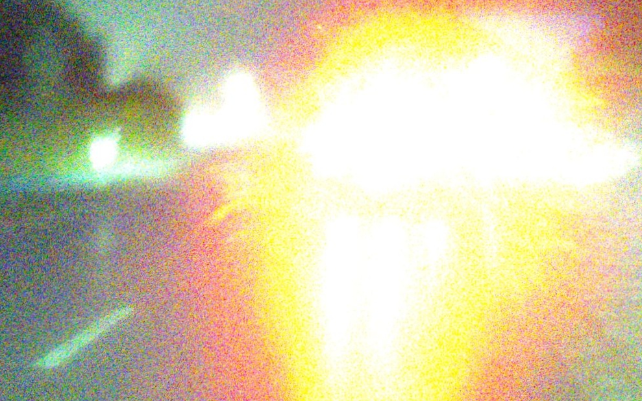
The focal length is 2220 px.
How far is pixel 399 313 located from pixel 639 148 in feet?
112

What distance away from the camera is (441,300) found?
3263cm

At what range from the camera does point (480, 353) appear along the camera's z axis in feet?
45.9

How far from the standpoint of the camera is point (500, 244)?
243 feet

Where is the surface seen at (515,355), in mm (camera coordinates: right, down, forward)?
(1213, 960, 13889)

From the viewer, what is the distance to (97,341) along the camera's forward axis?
47.5 feet

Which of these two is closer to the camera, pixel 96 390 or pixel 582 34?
pixel 96 390

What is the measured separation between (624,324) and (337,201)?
704 inches

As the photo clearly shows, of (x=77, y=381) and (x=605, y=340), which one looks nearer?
(x=77, y=381)

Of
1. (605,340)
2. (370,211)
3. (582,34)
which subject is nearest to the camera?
(605,340)

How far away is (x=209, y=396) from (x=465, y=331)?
13.1 feet

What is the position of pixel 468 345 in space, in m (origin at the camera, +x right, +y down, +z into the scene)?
(0.93, 0.91, 14.10)

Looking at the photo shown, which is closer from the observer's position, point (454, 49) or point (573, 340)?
point (573, 340)

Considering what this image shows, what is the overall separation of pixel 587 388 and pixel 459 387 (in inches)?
27.7

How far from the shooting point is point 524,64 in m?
73.8

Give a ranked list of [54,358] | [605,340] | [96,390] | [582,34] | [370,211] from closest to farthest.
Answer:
[96,390]
[54,358]
[605,340]
[370,211]
[582,34]

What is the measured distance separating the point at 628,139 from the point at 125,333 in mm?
40301

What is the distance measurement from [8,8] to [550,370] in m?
64.8

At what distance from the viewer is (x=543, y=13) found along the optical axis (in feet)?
242

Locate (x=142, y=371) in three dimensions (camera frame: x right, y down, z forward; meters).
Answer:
(-1.01, 0.96, 12.64)

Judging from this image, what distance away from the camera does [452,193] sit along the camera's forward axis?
107ft

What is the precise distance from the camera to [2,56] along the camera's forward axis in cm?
7544

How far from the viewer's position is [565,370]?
1306cm
